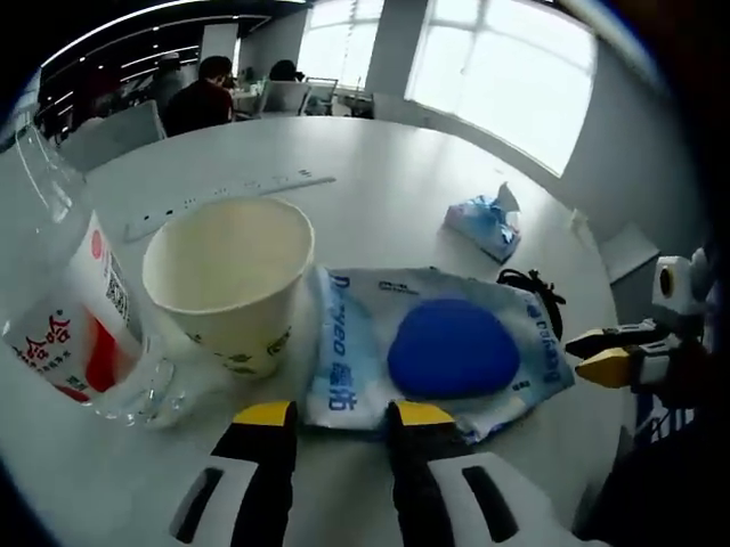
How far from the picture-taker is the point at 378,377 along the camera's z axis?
0.456 feet

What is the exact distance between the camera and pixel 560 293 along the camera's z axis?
24.4 centimetres

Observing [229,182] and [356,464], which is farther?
[229,182]

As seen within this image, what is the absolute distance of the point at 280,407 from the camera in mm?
94

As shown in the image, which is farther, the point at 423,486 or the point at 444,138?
the point at 444,138

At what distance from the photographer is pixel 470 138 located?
6.120 feet

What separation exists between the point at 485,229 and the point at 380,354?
0.739ft

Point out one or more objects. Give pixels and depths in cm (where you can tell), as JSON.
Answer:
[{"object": "blue-and-white packet", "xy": [445, 348], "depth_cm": 15.4}, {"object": "white table", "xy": [378, 171], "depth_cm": 36.8}, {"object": "clear water bottle", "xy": [57, 296]}, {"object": "paper cup", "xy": [228, 279]}]

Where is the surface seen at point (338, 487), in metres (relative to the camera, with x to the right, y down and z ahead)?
(-0.010, 0.113, 0.103)

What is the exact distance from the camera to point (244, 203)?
11.3 centimetres

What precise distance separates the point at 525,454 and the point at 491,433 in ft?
0.139

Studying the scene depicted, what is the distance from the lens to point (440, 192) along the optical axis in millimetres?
355

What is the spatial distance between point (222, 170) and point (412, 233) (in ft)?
1.047

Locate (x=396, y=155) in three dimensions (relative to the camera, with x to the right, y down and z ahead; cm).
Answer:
(8.7, -27.8, 44.8)

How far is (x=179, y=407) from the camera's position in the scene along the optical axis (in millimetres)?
113

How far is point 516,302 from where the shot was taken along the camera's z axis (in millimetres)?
183

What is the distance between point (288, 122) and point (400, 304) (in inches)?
27.41

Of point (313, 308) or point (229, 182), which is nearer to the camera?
point (313, 308)
